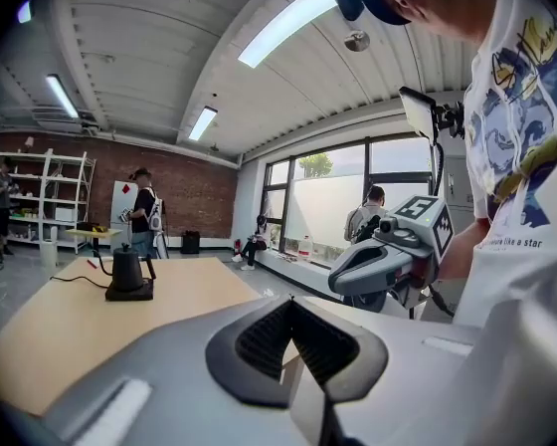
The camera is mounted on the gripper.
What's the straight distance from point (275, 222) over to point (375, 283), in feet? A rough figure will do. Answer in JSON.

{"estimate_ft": 11}

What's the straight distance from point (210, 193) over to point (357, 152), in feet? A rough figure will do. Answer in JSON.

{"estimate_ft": 12}

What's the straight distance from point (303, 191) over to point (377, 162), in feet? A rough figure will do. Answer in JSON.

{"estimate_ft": 5}

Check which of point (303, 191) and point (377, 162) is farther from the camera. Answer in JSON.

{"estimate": "point (303, 191)"}

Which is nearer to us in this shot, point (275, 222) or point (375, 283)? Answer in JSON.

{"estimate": "point (375, 283)"}

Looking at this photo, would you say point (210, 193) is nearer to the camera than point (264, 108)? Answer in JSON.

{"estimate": false}

